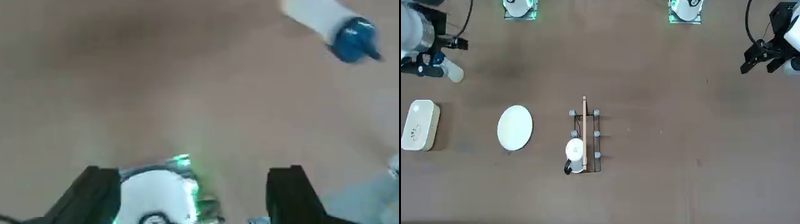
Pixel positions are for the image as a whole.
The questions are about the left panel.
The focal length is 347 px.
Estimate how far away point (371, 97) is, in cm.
74.0
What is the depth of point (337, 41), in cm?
42.6
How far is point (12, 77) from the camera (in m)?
0.490
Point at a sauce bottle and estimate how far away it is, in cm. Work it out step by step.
Pixel: (312, 11)
Endpoints: (320, 36), (345, 6)
Size in pixels = sqrt((345 - 320)^2 + (36 - 6)^2) = 39 px
Physical size: about 4.9 cm
Distance = focal length * physical size / size in pixels = 347 * 4.9 / 39 = 43.6 cm
